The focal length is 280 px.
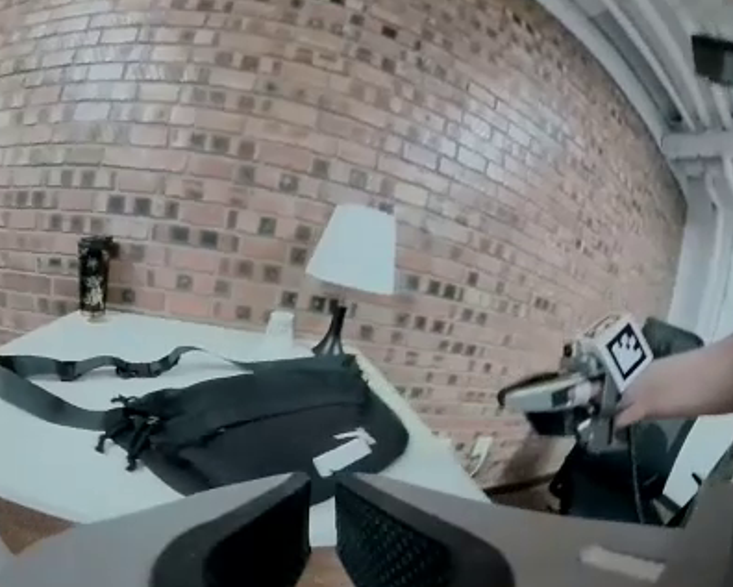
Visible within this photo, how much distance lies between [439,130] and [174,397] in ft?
3.151

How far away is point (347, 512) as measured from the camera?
0.086 m

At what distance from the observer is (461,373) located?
3.370ft

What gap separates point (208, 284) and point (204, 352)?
0.243m

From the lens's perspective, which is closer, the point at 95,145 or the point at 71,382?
the point at 71,382

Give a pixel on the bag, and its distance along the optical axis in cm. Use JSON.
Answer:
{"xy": [260, 419], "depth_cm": 28.8}

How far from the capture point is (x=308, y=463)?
0.822ft

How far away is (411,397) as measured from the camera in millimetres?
964

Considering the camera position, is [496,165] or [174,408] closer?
[174,408]

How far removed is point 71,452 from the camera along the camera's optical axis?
6.38 inches

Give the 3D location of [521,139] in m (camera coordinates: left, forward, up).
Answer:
(-0.573, 0.953, 0.569)

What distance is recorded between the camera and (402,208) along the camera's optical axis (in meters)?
0.830

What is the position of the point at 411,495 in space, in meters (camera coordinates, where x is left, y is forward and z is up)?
(-0.018, 0.080, -0.067)

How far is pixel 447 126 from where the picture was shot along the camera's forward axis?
33.07 inches

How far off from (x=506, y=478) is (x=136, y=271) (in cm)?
193.0

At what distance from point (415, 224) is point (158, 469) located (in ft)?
2.751

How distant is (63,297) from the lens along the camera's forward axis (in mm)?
513

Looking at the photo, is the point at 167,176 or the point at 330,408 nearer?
the point at 330,408
